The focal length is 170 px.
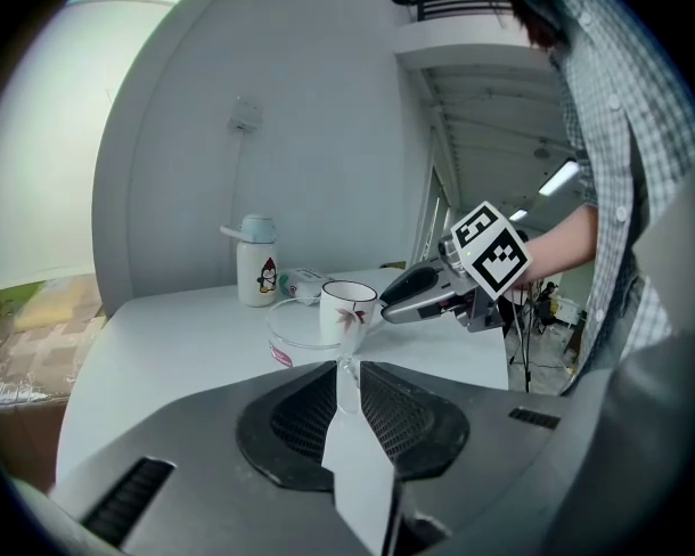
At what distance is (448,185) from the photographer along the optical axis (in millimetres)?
2970

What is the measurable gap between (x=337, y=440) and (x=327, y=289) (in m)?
0.179

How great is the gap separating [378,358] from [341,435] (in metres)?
0.135

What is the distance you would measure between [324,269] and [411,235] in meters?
1.291

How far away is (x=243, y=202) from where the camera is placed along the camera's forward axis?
45.1 centimetres

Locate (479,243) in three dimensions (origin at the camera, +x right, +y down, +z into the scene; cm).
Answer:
(13.5, -3.6, 15.0)

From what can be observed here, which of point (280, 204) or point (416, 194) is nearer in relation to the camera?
point (280, 204)

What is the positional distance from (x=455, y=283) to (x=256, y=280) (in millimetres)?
330

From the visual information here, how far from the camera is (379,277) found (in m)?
0.720

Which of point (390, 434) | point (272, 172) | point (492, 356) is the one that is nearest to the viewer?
point (390, 434)

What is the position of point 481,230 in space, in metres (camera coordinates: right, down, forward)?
(0.144, -0.052, 0.155)

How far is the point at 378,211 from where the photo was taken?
1.072 m

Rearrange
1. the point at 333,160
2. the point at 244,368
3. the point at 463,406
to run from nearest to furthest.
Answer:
1. the point at 463,406
2. the point at 244,368
3. the point at 333,160

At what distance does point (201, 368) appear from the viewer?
0.539ft

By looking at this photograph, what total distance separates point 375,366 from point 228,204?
21.83 inches

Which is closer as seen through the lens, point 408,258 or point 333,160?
point 333,160

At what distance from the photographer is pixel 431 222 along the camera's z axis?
9.857 ft

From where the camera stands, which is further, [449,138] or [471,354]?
[449,138]

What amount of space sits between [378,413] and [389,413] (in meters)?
0.011

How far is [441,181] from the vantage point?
278.9 centimetres

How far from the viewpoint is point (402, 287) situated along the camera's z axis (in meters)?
0.259

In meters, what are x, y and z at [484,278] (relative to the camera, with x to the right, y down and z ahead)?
(0.141, 0.000, 0.150)

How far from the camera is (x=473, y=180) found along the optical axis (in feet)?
8.981
